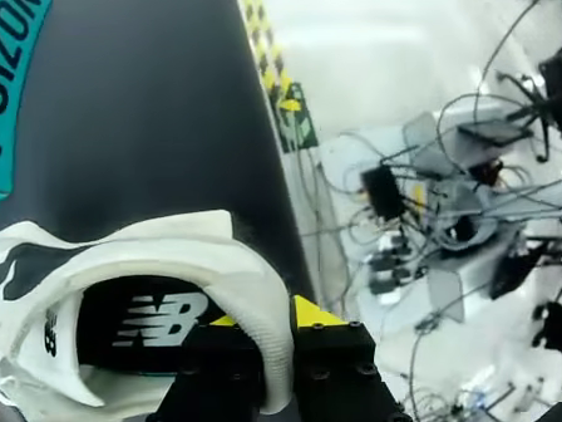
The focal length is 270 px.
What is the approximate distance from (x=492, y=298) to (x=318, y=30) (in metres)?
1.37

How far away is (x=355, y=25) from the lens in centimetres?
107.0

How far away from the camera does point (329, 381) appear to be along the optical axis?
68 millimetres

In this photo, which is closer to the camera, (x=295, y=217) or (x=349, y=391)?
(x=349, y=391)

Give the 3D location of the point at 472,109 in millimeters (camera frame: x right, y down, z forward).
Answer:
(688, -352, 717)

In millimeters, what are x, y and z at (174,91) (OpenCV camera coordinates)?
(-113, -126, 245)

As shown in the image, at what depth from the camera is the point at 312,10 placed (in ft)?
3.47

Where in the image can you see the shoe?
(18, 280)

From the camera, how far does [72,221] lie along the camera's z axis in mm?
234

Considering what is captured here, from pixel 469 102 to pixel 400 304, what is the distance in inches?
44.16

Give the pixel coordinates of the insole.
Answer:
(161, 323)

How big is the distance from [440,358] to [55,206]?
5.211ft

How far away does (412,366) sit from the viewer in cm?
104.0

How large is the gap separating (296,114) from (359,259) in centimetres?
61.1

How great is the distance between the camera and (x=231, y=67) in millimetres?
250

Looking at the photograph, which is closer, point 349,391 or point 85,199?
point 349,391

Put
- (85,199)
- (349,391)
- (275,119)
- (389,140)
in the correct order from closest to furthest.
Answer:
(349,391), (85,199), (389,140), (275,119)

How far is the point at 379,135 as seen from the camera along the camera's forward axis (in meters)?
0.93

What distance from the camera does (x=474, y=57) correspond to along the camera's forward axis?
3.730 feet
